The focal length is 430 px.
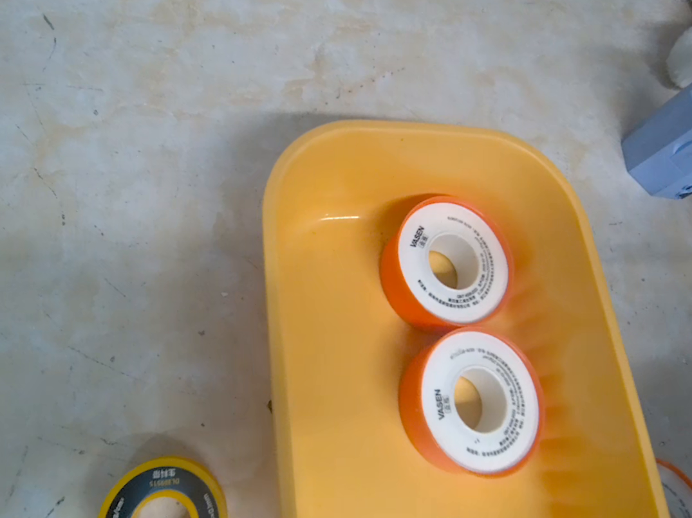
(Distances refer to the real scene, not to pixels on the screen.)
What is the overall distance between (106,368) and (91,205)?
0.084 meters

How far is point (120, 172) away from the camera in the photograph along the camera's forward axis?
0.785ft

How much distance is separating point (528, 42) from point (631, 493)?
315 millimetres

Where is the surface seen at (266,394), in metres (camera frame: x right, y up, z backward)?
(-0.042, -0.066, -0.215)

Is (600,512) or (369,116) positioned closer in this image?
(600,512)

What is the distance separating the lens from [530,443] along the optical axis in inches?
8.23

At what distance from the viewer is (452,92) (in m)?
0.330

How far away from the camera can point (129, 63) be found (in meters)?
0.267

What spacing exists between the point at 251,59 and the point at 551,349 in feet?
0.804

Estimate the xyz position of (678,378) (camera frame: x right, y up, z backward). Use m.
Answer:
(0.218, -0.075, -0.293)

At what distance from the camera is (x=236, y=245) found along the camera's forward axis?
24.1 centimetres

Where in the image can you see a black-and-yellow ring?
(164, 480)

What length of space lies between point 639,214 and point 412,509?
267 millimetres

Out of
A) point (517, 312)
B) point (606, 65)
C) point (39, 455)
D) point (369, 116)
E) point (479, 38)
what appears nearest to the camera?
point (39, 455)

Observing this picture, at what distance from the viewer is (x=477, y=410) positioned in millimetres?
228

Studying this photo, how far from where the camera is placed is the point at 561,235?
230mm

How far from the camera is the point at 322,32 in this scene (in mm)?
317
